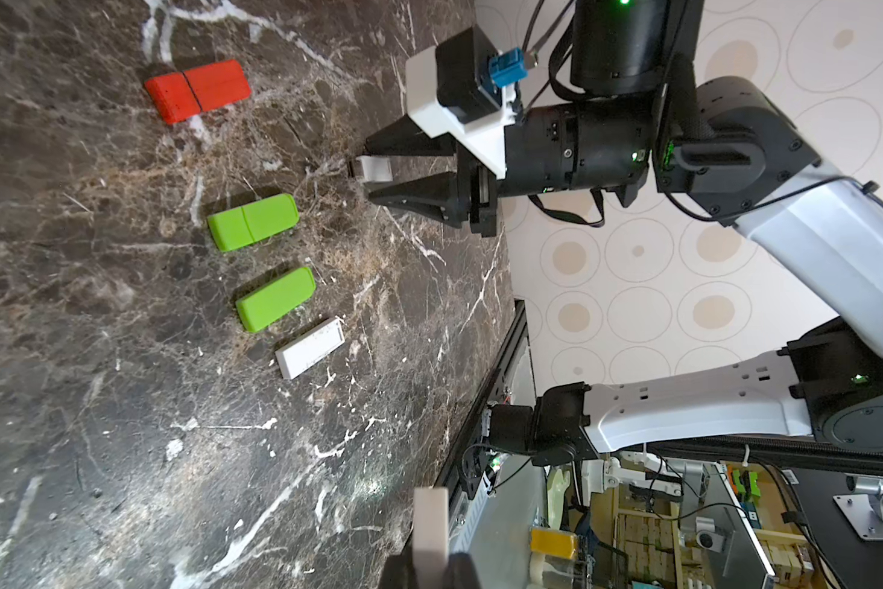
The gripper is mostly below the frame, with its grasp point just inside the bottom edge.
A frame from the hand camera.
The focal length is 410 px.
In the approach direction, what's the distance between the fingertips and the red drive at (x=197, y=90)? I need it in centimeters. 16.3
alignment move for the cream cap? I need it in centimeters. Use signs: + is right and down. 0.1, -1.5
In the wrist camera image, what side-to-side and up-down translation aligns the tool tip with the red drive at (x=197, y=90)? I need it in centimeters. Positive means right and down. -11.0, -10.2
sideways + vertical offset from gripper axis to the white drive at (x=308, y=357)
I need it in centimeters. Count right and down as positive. -7.6, 3.6
